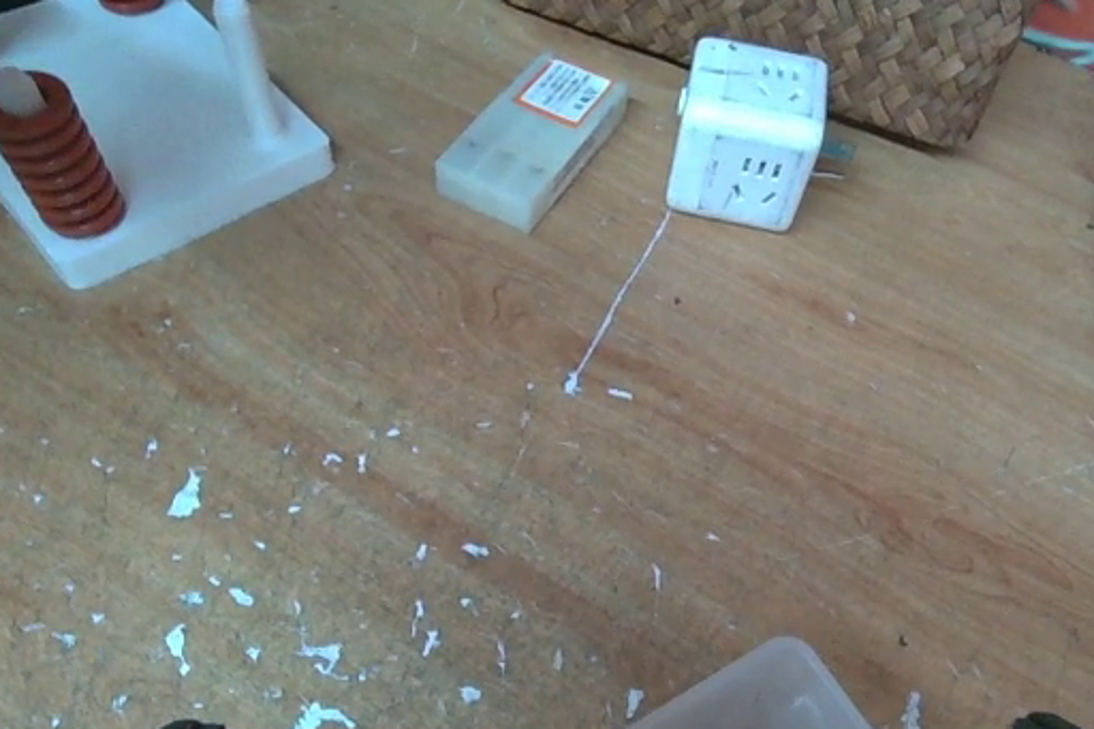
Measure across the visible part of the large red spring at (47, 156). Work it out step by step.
Real size ~ 2.9 cm
Edge pixels: (17, 176), (89, 130)
Apparent size = sqrt((89 - 17)**2 + (176 - 130)**2) = 85 px
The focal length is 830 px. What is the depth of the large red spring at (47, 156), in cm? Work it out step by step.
Depth = focal length * real size / apparent size = 830 * 2.9 / 85 = 28.3 cm
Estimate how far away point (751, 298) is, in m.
0.355
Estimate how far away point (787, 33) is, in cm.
38.6
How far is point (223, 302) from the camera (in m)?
0.325
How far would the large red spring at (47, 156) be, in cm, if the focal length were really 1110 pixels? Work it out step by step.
Depth = focal length * real size / apparent size = 1110 * 2.9 / 85 = 37.9 cm
